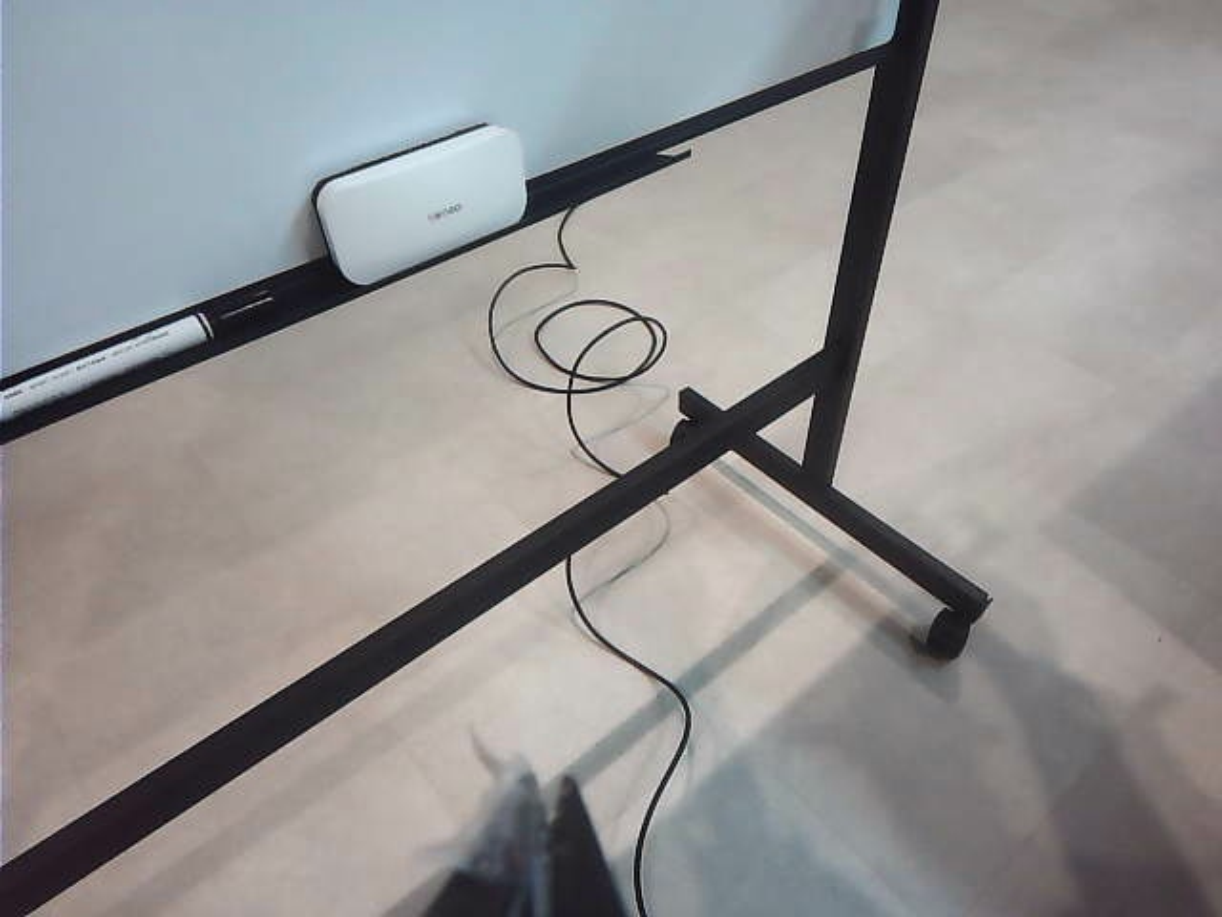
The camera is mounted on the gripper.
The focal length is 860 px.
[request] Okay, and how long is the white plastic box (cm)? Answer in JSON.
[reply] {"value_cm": 13.1}
